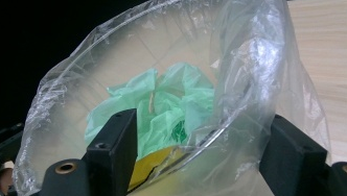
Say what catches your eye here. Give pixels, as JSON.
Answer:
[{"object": "clear plastic bag", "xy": [259, 61]}]

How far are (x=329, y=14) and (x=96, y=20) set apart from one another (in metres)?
1.04

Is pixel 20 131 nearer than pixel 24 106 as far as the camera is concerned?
Yes

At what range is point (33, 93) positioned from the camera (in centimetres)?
99.6

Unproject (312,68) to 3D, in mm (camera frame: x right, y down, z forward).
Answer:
(170, -36, 279)

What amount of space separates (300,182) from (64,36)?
1.16 meters

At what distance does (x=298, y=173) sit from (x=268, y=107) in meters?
0.03

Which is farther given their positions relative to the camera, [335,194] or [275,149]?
[275,149]

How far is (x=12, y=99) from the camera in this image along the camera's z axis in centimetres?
94.0

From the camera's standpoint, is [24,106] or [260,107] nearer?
[260,107]

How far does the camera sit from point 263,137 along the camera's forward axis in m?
0.09

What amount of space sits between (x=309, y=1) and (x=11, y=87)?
1.06m

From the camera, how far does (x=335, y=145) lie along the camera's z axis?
210mm

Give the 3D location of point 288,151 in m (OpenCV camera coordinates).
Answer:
(0.038, 0.018, 0.074)

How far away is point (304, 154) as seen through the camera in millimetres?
68

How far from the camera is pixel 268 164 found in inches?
3.39

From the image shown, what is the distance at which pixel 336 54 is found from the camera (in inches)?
10.90

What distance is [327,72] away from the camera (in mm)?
266
